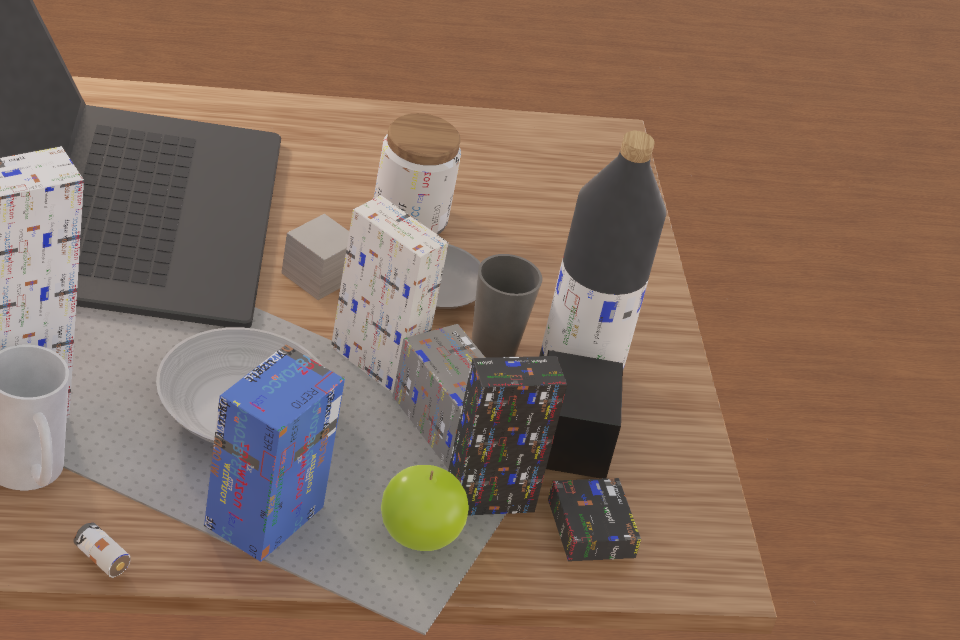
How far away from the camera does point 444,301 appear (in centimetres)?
234.0

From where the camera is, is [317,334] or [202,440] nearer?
[202,440]

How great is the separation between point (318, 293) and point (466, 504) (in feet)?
1.21

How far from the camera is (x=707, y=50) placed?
173.62 inches

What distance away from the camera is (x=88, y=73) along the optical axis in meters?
4.00

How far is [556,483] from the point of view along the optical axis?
2.12 meters

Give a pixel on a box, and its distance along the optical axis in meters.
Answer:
(587,416), 2.128 meters

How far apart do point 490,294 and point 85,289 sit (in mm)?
416

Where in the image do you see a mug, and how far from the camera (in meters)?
[32,416], 1.974 meters

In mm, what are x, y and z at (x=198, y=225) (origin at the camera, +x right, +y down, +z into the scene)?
(-302, -101, 2353)

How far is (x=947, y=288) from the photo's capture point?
12.899 feet

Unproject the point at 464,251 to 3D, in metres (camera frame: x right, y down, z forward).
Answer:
(-0.017, -0.074, 2.383)

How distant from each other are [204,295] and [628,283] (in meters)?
0.45

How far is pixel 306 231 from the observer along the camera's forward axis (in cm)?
230.8

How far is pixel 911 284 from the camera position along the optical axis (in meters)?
3.92

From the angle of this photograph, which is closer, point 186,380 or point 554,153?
point 186,380

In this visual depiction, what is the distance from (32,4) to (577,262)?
69.8 centimetres

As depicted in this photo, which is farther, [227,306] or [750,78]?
[750,78]

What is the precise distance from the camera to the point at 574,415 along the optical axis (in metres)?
2.13
